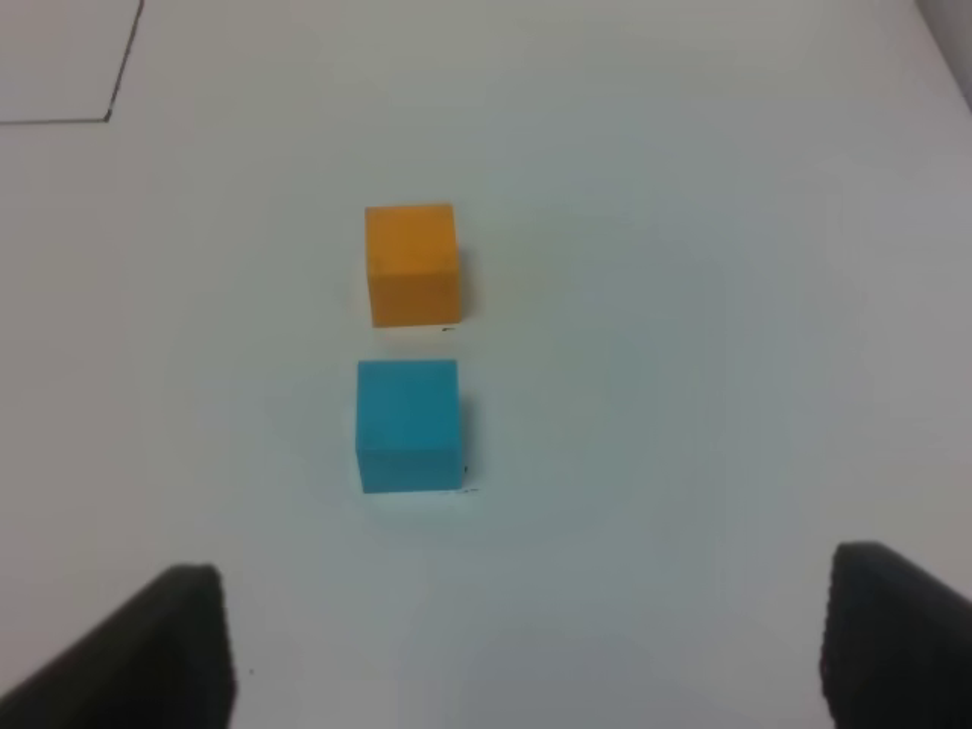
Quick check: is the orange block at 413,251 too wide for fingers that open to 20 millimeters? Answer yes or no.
yes

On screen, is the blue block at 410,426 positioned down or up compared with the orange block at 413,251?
down

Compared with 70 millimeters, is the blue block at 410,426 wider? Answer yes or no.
no

